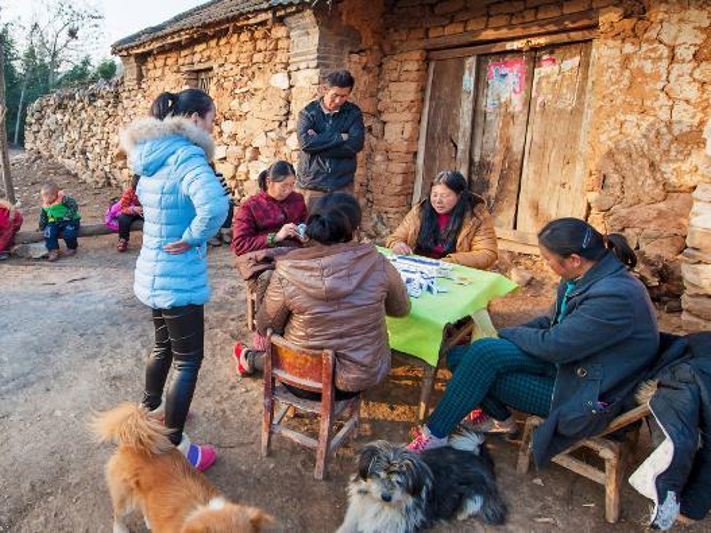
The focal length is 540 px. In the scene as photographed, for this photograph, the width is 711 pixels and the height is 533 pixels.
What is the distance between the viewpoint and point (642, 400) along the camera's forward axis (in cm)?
243

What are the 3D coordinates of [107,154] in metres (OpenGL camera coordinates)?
(-5.59, 2.52, -12.09)

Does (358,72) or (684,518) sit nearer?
(684,518)

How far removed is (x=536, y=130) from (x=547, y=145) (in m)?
0.22

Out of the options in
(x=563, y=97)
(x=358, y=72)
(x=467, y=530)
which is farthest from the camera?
(x=358, y=72)

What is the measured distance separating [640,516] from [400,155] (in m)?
5.22

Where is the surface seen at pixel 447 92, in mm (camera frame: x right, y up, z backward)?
(1132, 2149, -6681)

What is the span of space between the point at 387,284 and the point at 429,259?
45.5 inches

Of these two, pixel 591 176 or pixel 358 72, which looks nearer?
pixel 591 176

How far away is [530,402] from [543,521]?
54cm

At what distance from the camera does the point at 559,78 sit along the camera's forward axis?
579cm

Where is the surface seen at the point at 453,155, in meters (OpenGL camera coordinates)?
(1.23, 1.38, -6.76)

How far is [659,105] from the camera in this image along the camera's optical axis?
4792mm

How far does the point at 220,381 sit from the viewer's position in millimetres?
3734

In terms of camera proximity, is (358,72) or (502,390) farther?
(358,72)

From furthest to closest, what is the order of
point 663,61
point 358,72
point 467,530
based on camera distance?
1. point 358,72
2. point 663,61
3. point 467,530

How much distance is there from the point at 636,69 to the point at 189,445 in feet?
15.9

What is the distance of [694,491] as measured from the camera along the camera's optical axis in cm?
227

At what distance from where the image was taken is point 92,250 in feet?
23.6

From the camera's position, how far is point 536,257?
614 cm

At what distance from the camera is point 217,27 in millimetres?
7732

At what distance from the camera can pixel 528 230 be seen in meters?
6.25

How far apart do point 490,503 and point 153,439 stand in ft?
5.04
